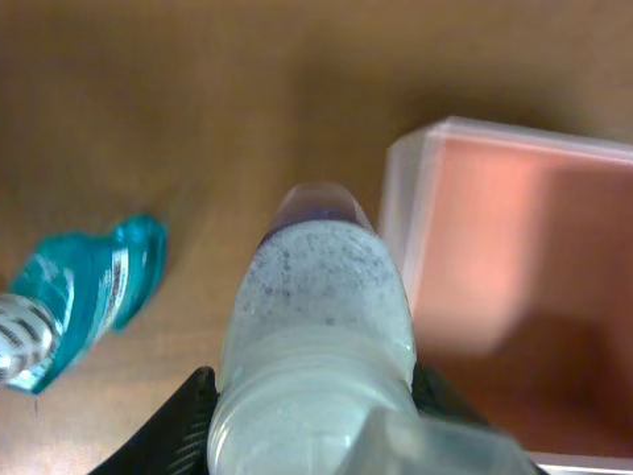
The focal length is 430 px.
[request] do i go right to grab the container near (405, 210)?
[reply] Yes.
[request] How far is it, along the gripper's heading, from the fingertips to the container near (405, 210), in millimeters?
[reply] 186 mm.
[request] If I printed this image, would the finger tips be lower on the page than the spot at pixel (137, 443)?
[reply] No.
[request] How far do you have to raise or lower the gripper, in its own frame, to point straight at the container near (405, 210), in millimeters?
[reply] Down by 33 mm.
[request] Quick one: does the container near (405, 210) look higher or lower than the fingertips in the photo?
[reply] Higher.
